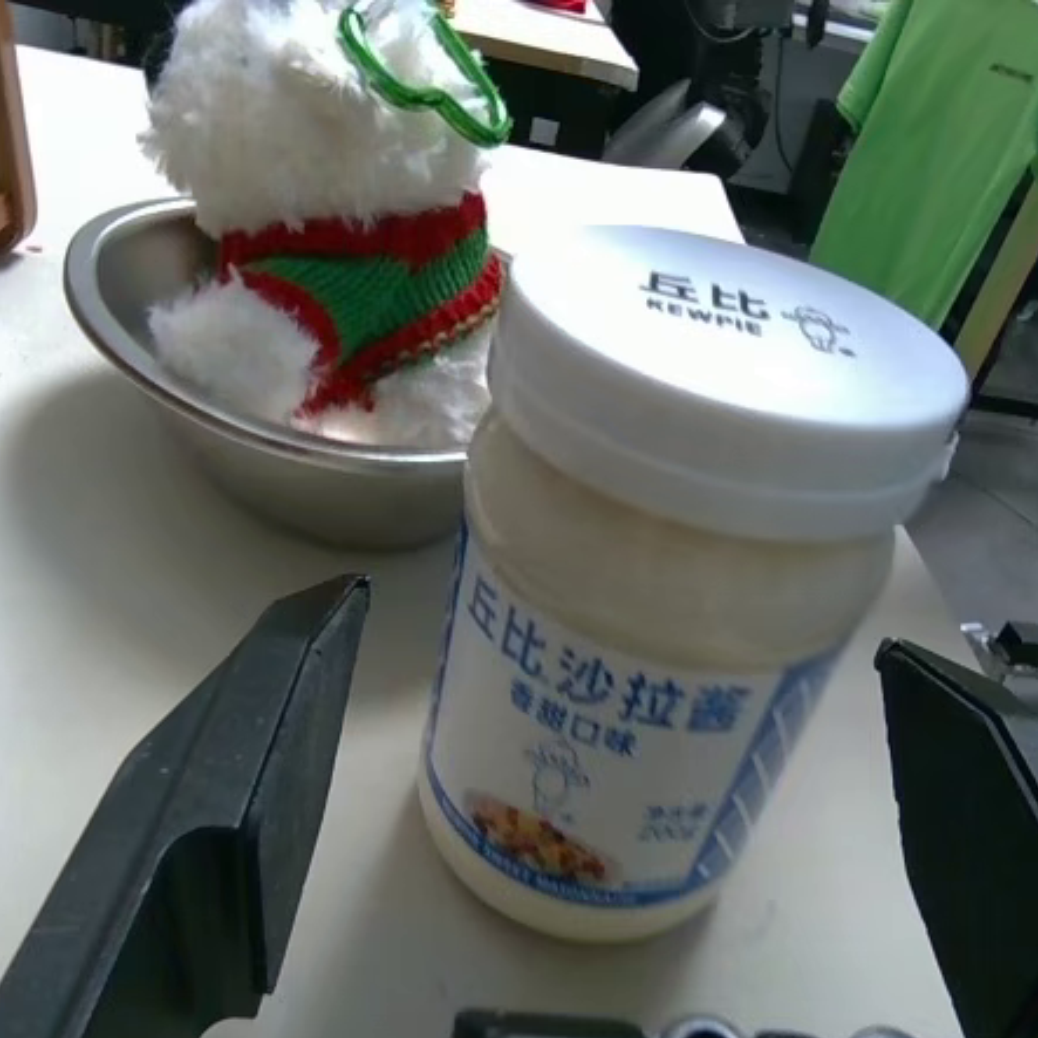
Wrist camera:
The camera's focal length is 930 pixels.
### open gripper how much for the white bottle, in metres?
0.056 metres

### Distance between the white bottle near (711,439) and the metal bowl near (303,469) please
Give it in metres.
0.125 metres

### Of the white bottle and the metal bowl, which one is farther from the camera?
The metal bowl

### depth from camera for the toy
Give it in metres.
0.204 metres

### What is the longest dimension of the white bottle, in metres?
0.117 metres

